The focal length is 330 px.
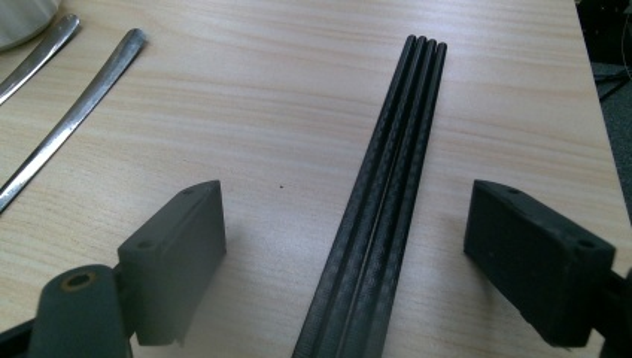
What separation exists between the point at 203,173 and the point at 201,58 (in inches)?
2.39

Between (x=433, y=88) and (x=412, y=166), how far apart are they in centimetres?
3.9

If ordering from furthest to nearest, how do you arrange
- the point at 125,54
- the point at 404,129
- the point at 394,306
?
1. the point at 125,54
2. the point at 404,129
3. the point at 394,306

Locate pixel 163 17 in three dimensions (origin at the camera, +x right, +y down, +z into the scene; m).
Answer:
(-0.076, -0.081, 0.161)

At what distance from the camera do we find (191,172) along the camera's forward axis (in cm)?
11.8

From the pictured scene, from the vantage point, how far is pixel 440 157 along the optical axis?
0.393 feet

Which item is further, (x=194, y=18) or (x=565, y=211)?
(x=194, y=18)

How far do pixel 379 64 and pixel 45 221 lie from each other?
0.141 metres

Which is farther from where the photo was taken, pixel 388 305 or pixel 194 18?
pixel 194 18

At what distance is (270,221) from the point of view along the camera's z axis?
0.356ft

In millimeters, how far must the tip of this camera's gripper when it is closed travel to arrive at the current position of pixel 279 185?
22

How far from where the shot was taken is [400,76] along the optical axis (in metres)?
0.136

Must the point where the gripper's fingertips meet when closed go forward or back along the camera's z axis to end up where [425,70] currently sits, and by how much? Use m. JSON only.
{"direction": "forward", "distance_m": 0.025}

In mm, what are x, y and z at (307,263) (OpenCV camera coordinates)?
(-2, 27, 101)

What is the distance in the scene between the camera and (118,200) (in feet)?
0.369

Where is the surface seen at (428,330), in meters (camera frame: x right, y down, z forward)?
(0.032, 0.043, 0.092)

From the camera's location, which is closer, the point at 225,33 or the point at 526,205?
the point at 526,205

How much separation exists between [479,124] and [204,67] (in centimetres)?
11.8

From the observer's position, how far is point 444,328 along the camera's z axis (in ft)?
0.302

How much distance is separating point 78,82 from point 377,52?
0.133m

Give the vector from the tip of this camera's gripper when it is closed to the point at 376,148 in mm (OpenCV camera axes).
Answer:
(14, -17, 7)

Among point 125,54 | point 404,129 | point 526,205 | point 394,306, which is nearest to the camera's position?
point 526,205

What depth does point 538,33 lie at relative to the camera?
0.153 meters

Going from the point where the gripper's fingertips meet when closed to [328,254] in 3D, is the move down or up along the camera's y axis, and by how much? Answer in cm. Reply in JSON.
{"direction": "down", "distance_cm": 1.8}

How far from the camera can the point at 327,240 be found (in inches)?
4.13

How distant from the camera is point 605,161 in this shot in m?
0.118
